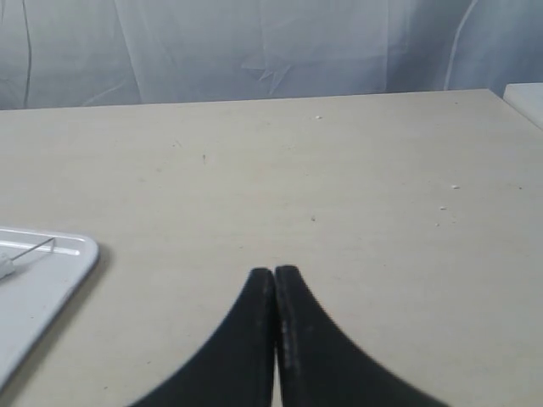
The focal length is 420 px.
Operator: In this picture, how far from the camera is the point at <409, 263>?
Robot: 36.9 centimetres
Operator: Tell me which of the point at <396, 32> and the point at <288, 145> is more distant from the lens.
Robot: the point at <396, 32>
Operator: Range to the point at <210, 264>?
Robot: 37.4 centimetres
